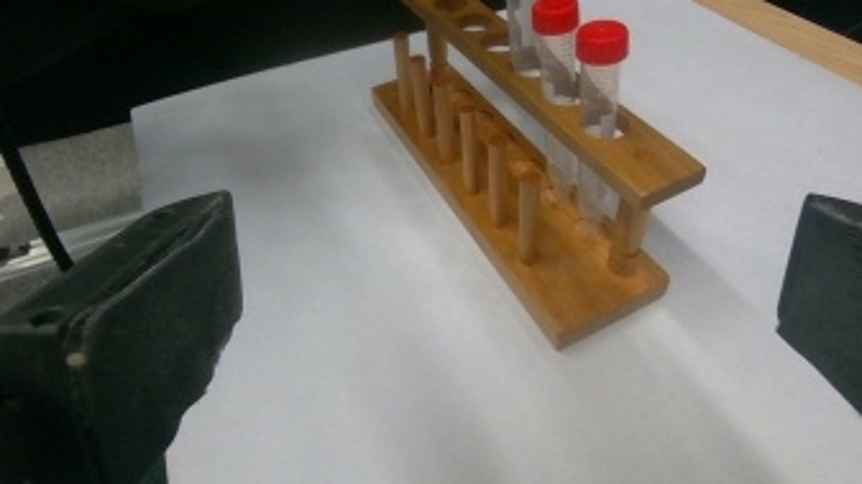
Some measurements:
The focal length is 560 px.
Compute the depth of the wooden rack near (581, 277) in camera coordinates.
about 277 mm

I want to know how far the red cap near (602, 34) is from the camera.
about 220 mm

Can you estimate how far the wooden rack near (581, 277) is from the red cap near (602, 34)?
about 121 mm

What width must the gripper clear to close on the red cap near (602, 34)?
about 20 mm

